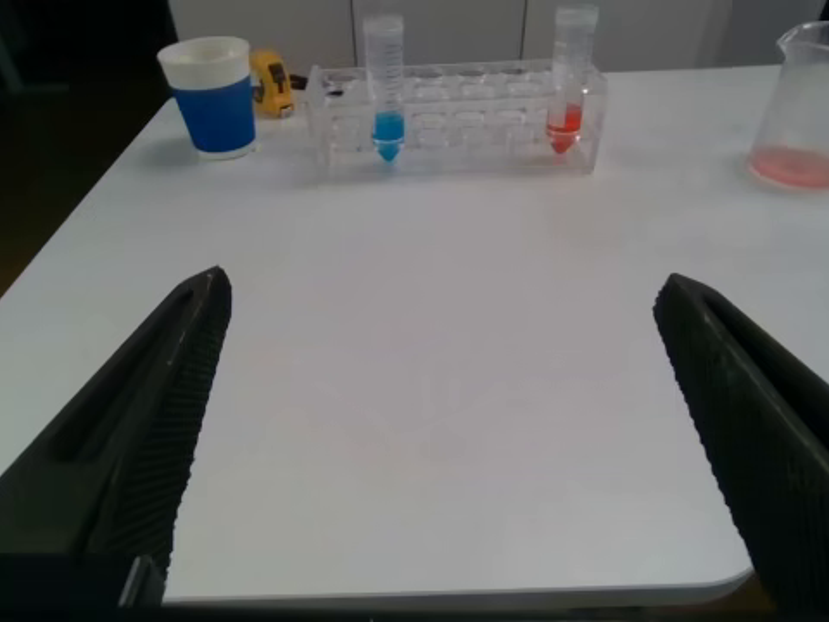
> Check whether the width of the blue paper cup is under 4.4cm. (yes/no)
no
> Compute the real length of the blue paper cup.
10.6cm
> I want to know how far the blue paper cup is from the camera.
45.9cm
